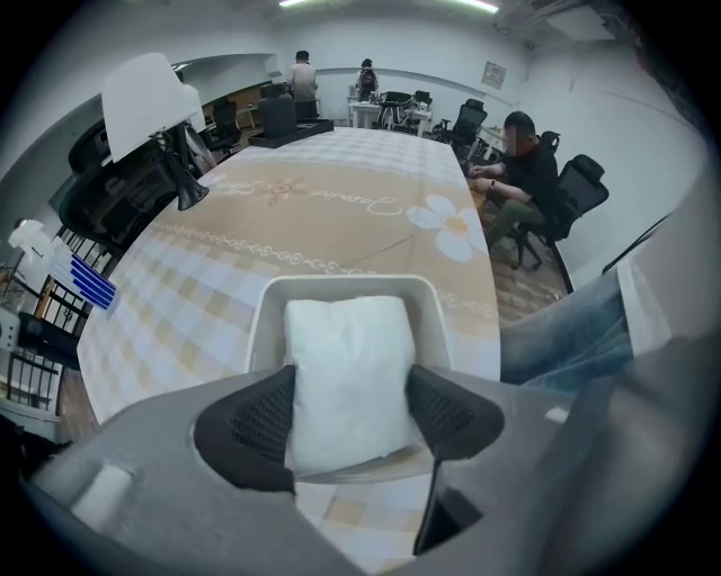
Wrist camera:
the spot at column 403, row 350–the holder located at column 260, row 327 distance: 9.5 centimetres
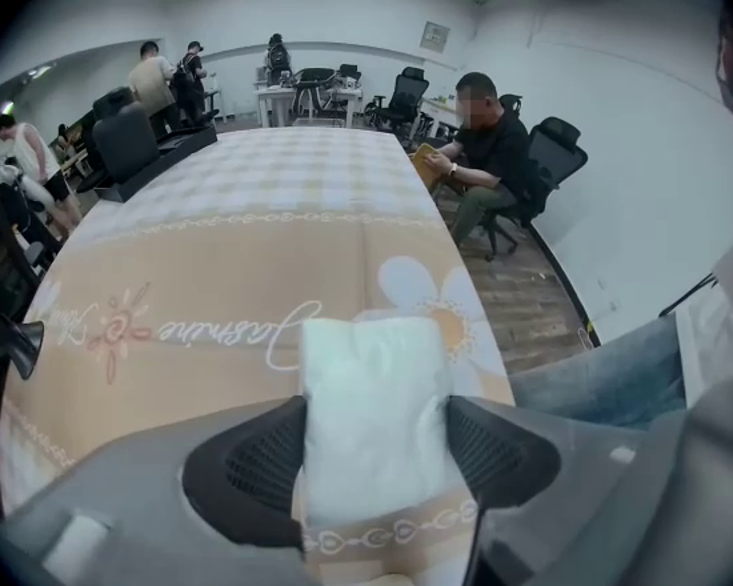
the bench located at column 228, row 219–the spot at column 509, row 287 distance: 168.4 centimetres
